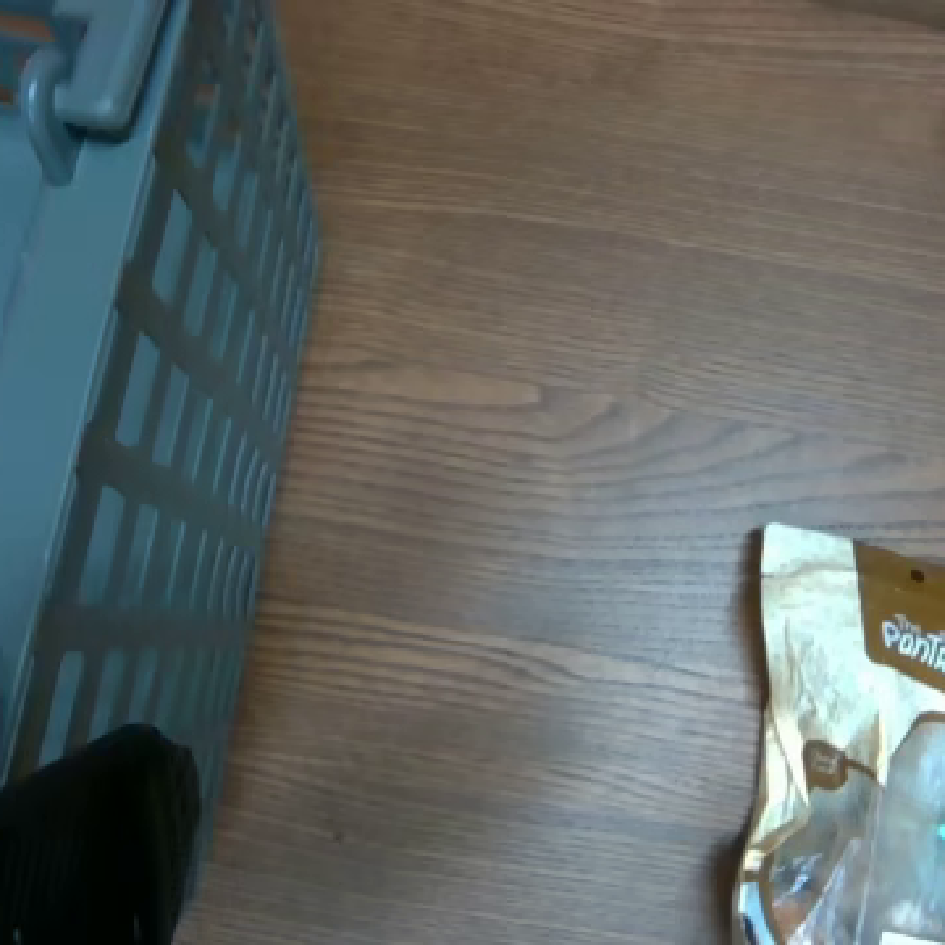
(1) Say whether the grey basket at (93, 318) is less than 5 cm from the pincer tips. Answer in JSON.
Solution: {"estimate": false}
